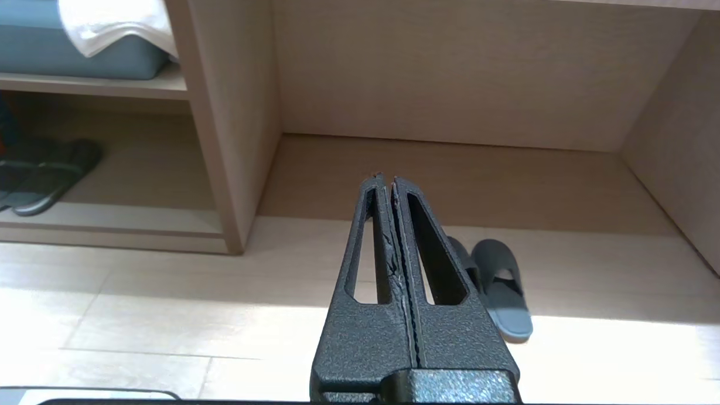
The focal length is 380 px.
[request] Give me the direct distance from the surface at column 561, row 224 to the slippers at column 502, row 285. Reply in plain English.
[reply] They're about 32.1 cm apart.
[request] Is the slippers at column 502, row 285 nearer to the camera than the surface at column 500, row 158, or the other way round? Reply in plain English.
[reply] the slippers at column 502, row 285
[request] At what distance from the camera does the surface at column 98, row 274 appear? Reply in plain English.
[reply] Depth: 85.4 cm.
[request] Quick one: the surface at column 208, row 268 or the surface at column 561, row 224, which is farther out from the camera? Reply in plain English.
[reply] The surface at column 561, row 224 is the more distant one.
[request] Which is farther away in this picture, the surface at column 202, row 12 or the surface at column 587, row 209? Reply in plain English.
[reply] I'd go with the surface at column 587, row 209.
